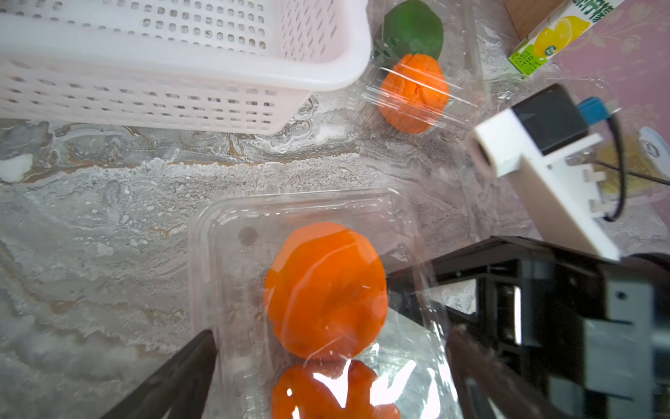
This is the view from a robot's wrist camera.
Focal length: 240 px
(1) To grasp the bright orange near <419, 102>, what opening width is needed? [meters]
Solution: 0.062 m
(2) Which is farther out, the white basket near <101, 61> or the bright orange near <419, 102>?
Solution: the bright orange
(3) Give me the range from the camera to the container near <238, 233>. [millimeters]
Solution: 181 mm
